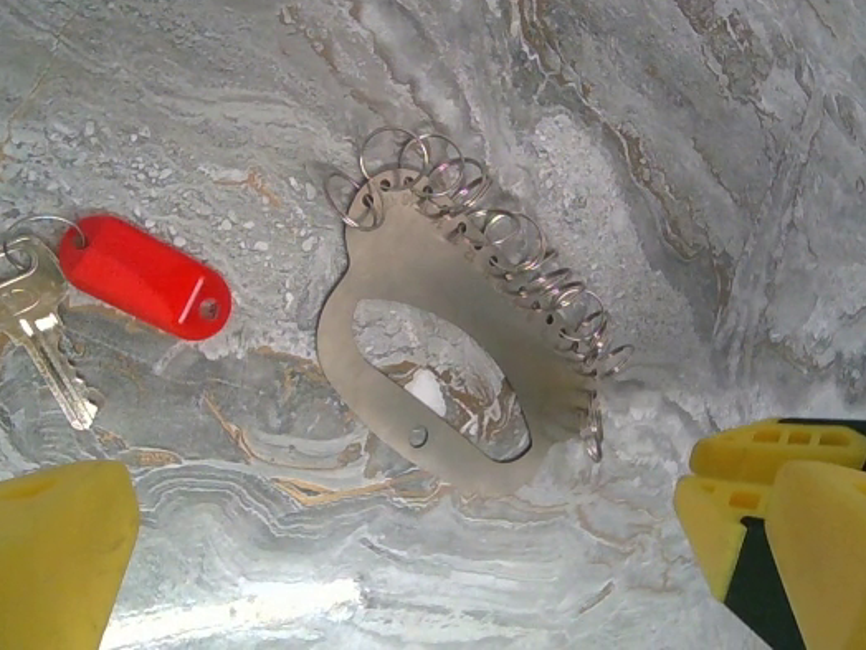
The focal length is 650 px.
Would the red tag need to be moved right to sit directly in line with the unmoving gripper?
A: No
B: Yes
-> B: Yes
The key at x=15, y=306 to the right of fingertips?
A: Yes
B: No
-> B: No
